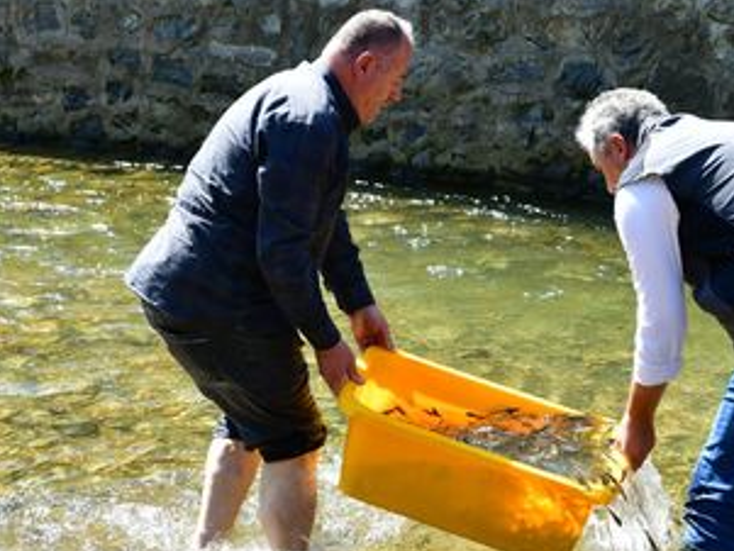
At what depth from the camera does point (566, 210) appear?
9518 mm

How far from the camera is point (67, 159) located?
1079 centimetres

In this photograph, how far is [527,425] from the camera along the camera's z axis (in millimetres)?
4389

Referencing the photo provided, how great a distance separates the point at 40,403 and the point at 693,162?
108 inches

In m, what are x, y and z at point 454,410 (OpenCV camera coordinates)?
(0.25, 0.38, 4.59)

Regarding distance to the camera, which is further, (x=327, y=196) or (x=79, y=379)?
(x=79, y=379)

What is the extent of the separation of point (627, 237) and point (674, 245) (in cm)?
10

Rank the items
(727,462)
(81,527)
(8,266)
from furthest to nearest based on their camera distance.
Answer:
(8,266) > (81,527) > (727,462)

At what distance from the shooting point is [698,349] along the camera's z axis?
661cm

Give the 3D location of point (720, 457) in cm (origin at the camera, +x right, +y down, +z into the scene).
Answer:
(78, 40, 364)

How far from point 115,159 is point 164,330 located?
6.91 meters

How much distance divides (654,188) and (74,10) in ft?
26.6

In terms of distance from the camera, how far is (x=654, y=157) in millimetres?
3665

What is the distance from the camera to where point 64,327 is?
6.59 metres

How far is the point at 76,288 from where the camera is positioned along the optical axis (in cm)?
726

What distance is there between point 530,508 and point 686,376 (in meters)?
2.54

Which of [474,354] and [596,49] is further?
[596,49]

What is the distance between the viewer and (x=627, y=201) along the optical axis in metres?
3.64

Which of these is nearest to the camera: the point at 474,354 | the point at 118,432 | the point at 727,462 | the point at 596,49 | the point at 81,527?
the point at 727,462

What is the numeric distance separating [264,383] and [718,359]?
2.92 m

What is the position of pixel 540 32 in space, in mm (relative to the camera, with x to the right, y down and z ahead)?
(1029, -1441, 9757)

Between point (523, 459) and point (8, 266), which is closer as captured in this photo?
point (523, 459)

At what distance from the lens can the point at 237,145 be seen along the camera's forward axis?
12.9 ft
